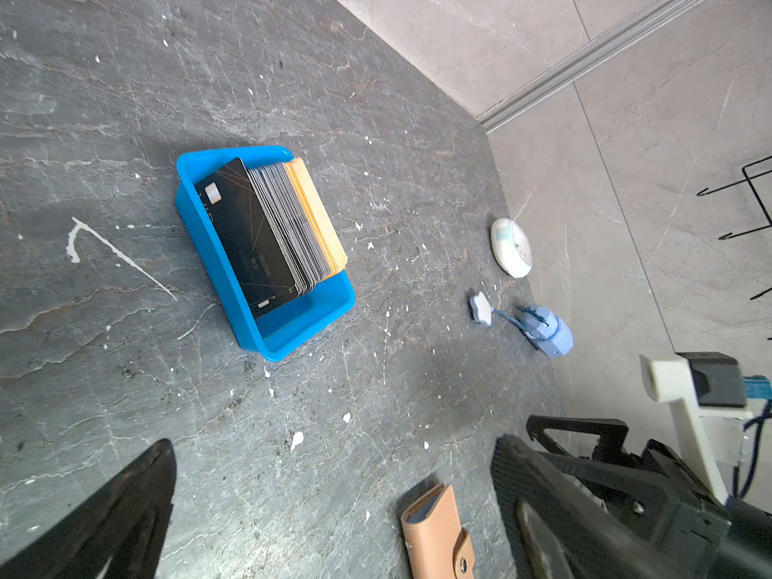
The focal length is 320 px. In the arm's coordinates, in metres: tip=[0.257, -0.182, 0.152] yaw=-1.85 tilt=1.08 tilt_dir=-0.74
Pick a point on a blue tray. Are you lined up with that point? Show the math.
Blue tray: at (257, 336)
Where the gripper would land if lowered straight down: (182, 451)
Offset right in the image: about 0.018 m
Offset up in the image: about 0.059 m
Image right, in the arm's axes = (cos(yaw), sin(yaw)) = (cos(-1.85), sin(-1.85)) = (-0.276, -0.961)
Image up, in the arm's axes = (-sin(yaw), cos(yaw)) = (0.961, -0.276)
Move = offset right * image right + offset up * image up = 0.018 * (-0.276, -0.961) + 0.059 * (0.961, -0.276) = (0.052, -0.034) m
New position = tip + move = (0.257, -0.182) + (0.052, -0.034) = (0.309, -0.216) m
Length of the move = sqrt(0.052^2 + (-0.034)^2) = 0.062 m
Lined up (within 0.02 m)? 0.062 >= 0.02, so no
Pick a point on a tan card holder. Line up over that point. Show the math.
Tan card holder: at (440, 549)
Where the gripper would land if lowered straight down: (182, 451)
Offset right in the image: about 0.218 m
Offset up in the image: about -0.073 m
Image right, in the arm's axes = (cos(yaw), sin(yaw)) = (cos(-1.85), sin(-1.85)) = (-0.276, -0.961)
Image up, in the arm's axes = (-sin(yaw), cos(yaw)) = (0.961, -0.276)
Move = offset right * image right + offset up * image up = 0.218 * (-0.276, -0.961) + (-0.073) * (0.961, -0.276) = (-0.130, -0.189) m
New position = tip + move = (0.257, -0.182) + (-0.130, -0.189) = (0.127, -0.371) m
Length of the move = sqrt((-0.130)^2 + (-0.189)^2) = 0.229 m
Lined up to begin with (within 0.02 m)? 0.229 >= 0.02, so no
